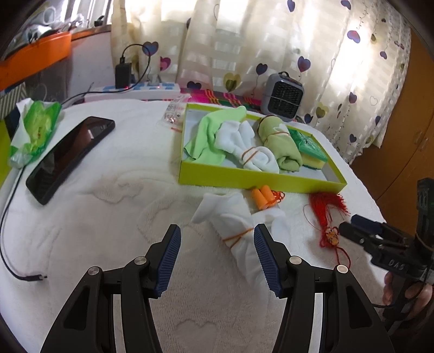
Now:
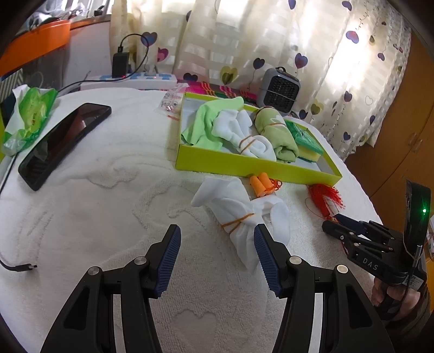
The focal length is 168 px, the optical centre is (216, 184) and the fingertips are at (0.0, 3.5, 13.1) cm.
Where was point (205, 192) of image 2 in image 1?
[206, 207]
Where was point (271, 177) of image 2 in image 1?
[274, 189]
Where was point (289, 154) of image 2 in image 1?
[293, 163]
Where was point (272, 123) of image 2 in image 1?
[275, 133]
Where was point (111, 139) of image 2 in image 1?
[115, 153]
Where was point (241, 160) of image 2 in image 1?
[243, 173]
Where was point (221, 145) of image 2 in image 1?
[224, 158]
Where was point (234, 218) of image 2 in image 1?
[234, 233]
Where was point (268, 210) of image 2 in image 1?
[270, 223]
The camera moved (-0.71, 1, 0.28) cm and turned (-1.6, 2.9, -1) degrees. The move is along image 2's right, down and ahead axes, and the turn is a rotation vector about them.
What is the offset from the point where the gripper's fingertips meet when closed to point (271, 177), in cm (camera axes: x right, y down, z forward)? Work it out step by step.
Match in image 1: (274, 189)
Lens distortion: small
Without the rotation = (274, 189) rotated by (1.6, -2.9, 1) degrees = (265, 185)
Parallax in y = 185 - 177 = 8 px, too small to triangulate
Estimated depth ≈ 20.9 cm
Right of the camera ≈ 7.2 cm
Down from the camera ≈ -0.9 cm
From the fingertips = (right, down, depth) - fingertips = (7.2, -0.9, 20.9) - (0.0, 3.5, 13.1) = (7.2, -4.4, 7.8) cm
If I closed now, would that point be between the fingertips? no
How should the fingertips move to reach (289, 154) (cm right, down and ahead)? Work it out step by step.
Match in image 1: (293, 163)
Lens distortion: small
Without the rotation = (293, 163) rotated by (1.6, -2.9, 1) degrees = (284, 160)
Parallax in y = 160 - 154 = 6 px, too small to triangulate
Estimated depth ≈ 22.5 cm
Right of the camera ≈ 10.7 cm
Down from the camera ≈ -4.4 cm
From the fingertips = (right, down, depth) - fingertips = (10.7, -4.4, 22.5) - (0.0, 3.5, 13.1) = (10.7, -7.9, 9.4) cm
If I closed now, would that point be between the fingertips? no
